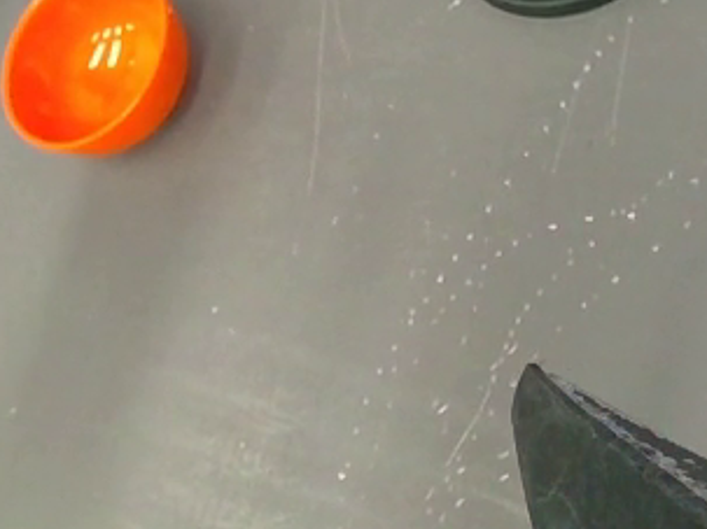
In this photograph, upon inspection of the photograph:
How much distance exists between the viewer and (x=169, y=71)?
18.44 inches

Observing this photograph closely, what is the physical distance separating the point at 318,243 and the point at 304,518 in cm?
13.4

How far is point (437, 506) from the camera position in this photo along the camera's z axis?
1.336ft

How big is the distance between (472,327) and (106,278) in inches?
8.42

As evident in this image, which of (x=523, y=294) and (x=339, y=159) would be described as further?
(x=339, y=159)

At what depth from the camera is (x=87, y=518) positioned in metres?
0.475

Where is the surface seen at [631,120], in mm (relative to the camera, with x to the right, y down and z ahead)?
(122, -64, 417)

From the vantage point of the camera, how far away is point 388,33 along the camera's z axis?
1.567 feet

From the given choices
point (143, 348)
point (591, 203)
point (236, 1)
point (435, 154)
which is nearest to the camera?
point (591, 203)

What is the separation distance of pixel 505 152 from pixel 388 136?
0.060 metres

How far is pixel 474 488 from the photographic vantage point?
0.403 m

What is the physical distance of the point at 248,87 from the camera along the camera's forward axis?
19.84 inches

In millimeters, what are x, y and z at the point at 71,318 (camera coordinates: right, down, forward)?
(-162, 31, 513)

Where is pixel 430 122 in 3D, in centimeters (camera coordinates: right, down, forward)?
(3.7, -7.0, 45.5)

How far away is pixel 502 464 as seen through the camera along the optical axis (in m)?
0.401

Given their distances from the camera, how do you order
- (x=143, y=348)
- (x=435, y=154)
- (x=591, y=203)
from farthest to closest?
(x=143, y=348), (x=435, y=154), (x=591, y=203)

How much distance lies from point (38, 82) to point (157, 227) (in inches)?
4.27

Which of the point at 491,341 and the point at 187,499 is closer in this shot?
the point at 491,341

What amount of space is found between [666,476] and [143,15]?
457 mm

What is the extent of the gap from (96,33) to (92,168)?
7.9 centimetres

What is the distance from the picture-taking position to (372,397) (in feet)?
1.415

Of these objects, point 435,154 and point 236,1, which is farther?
point 236,1

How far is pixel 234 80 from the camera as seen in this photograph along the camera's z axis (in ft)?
1.670
